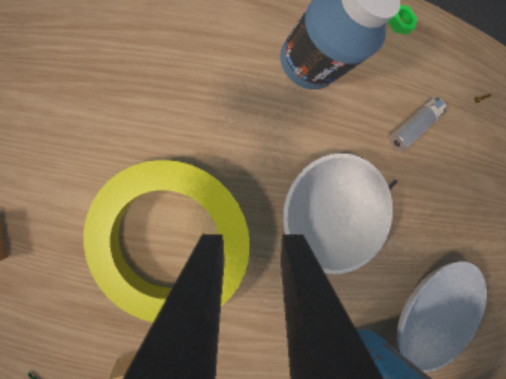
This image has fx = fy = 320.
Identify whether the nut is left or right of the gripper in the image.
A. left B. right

B

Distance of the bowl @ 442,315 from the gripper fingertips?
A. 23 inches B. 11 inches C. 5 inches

B

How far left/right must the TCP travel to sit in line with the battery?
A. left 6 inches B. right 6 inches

B

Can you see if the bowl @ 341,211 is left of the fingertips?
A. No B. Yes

A

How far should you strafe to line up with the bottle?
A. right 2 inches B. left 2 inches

A

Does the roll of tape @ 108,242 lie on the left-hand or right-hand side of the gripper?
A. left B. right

A

